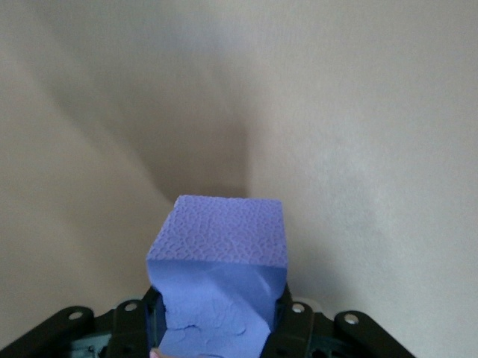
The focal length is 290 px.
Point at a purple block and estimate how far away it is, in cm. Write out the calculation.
Location: (216, 259)
Edge pixels: (149, 274), (285, 279)
Size in the image = √((285 − 149)² + (279 − 274)²) = 136 px
True size ≈ 5.7 cm
Depth = focal length × true size ÷ size in the image = 290 × 5.7 ÷ 136 = 12.2 cm
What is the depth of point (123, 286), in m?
0.276
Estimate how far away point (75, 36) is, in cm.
18.8
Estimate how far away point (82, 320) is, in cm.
10.4
